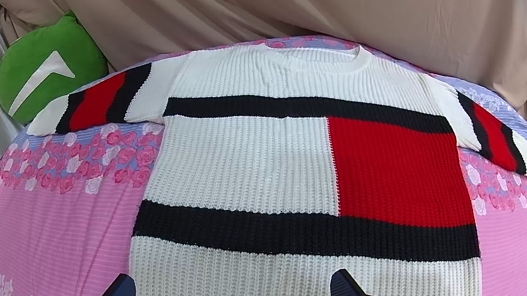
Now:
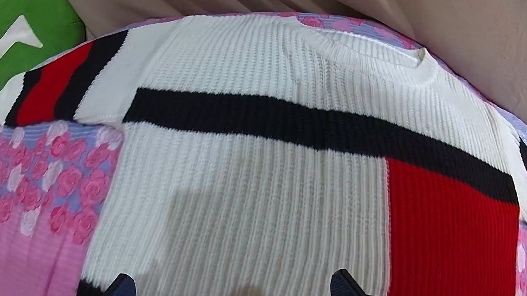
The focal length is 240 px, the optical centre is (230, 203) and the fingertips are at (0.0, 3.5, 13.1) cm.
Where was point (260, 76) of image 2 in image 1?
[244, 84]
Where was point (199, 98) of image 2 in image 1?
[208, 100]
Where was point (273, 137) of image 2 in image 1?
[254, 115]
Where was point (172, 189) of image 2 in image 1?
[199, 147]
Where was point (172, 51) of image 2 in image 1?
[187, 75]
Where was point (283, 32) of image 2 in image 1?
[255, 55]
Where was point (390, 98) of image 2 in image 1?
[329, 84]
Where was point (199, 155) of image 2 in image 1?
[213, 128]
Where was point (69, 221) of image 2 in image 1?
[130, 175]
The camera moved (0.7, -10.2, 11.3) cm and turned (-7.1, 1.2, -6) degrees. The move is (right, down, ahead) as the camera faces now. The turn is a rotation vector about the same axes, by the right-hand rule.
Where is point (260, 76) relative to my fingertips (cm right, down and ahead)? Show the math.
Match in image 1: (244, 84)
Lens distortion: too large to triangulate
Estimated depth ≈ 20.2 cm
Right of the camera ≈ 2.8 cm
Down from the camera ≈ -12.0 cm
From the fingertips = (right, down, depth) − fingertips = (2.8, -12.0, 20.2) − (0.0, 3.5, 13.1) = (2.8, -15.5, 7.1) cm
Between the fingers? no
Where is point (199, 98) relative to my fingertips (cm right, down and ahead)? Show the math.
Match in image 1: (208, 100)
Lens distortion: too large to triangulate
Estimated depth ≈ 20.1 cm
Right of the camera ≈ -2.9 cm
Down from the camera ≈ -9.5 cm
From the fingertips = (right, down, depth) − fingertips = (-2.9, -9.5, 20.1) − (0.0, 3.5, 13.1) = (-2.9, -13.0, 7.0) cm
Between the fingers? no
